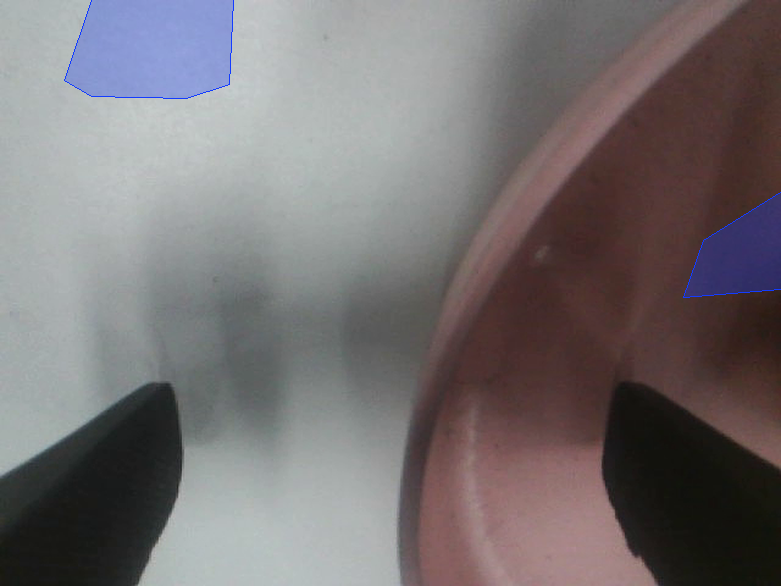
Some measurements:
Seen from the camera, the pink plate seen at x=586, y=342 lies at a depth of 0.118 m.
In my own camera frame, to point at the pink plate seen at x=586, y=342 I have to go up.
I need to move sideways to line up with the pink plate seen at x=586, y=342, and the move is 0.038 m right.
